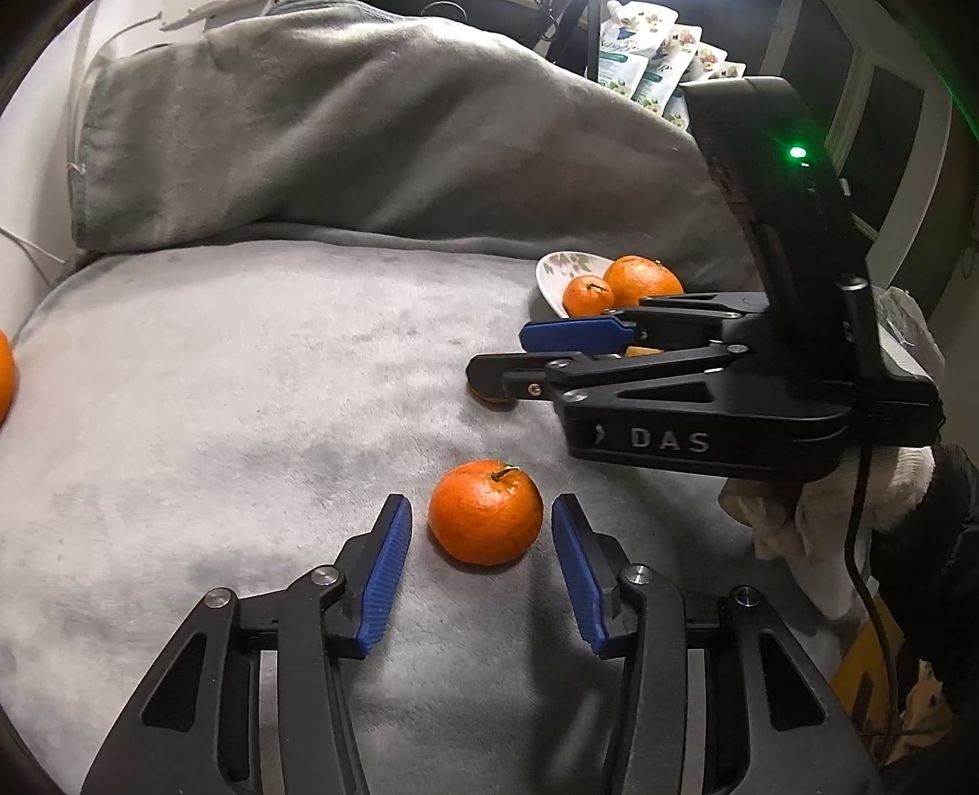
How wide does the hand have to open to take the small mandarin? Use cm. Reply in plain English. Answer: I'd estimate 4.0cm.
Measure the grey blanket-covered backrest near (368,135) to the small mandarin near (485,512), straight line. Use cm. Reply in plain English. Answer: The distance is about 27.5cm.
